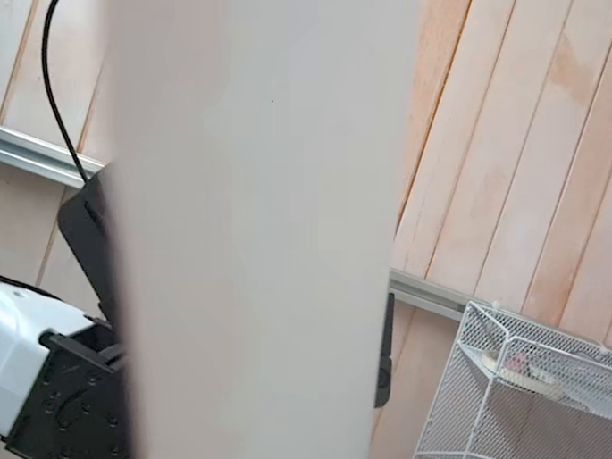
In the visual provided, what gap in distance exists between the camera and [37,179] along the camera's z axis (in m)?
0.63

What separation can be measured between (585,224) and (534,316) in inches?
4.86

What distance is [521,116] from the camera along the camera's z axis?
2.226 feet

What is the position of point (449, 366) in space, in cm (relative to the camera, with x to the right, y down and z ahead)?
(16.9, 14.9, 67.1)

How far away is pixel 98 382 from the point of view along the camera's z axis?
11.82 inches

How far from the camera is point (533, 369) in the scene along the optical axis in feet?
1.94

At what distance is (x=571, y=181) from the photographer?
68.9cm

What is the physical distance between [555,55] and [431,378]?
383 mm

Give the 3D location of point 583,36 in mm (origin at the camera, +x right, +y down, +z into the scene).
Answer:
(332, -214, 680)

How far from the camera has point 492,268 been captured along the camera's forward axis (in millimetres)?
686

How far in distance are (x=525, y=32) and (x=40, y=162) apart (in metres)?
0.52

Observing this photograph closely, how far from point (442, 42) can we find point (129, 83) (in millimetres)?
667

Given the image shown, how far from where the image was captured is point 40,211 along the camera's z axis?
63.2cm

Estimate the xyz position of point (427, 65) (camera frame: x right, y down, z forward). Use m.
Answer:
(0.140, -0.170, 0.669)

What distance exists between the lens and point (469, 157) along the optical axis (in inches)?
26.62

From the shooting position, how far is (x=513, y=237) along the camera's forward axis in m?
0.69
